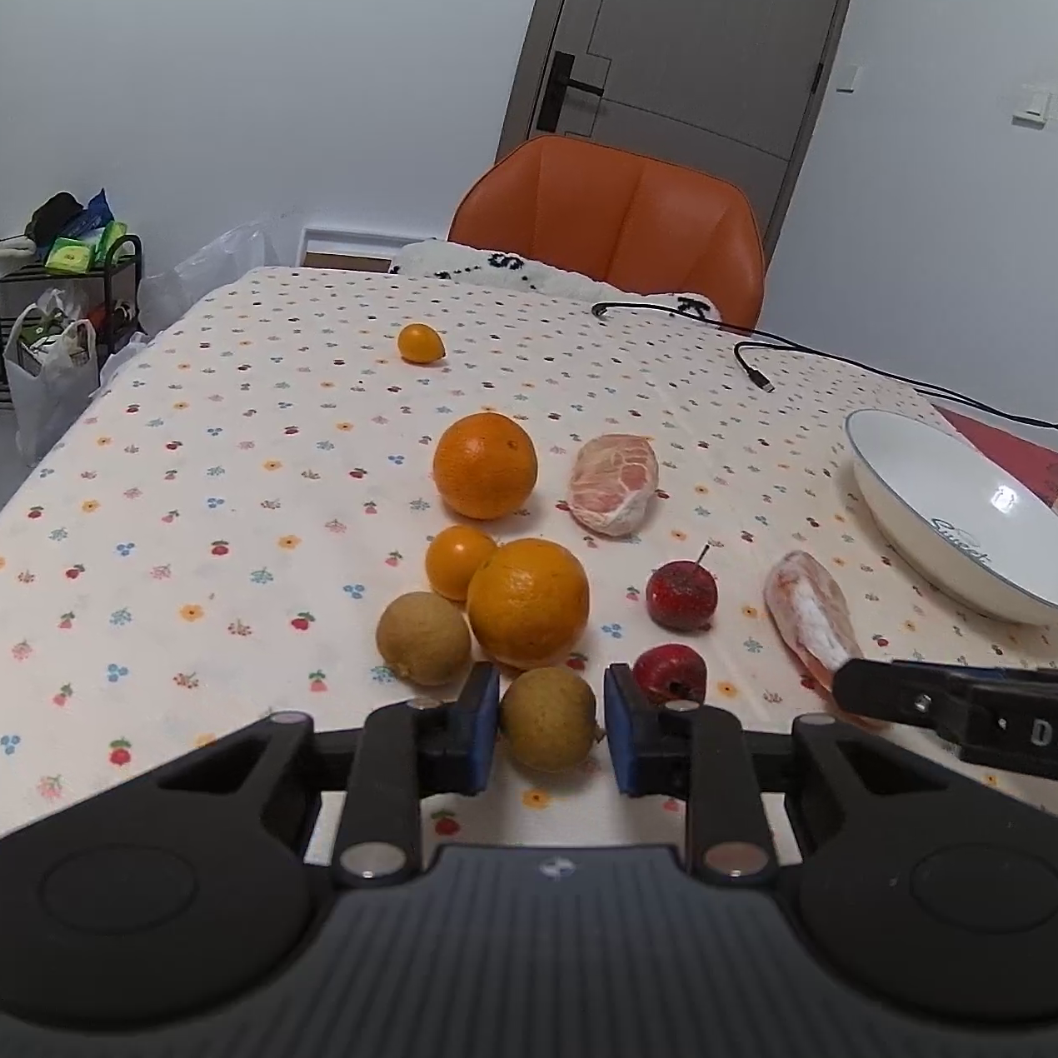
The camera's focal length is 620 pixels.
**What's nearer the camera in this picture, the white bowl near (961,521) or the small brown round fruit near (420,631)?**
small brown round fruit

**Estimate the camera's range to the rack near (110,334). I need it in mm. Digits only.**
1302

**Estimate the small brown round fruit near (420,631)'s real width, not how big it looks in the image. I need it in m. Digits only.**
0.026

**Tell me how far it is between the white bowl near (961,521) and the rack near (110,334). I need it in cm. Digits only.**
183.9

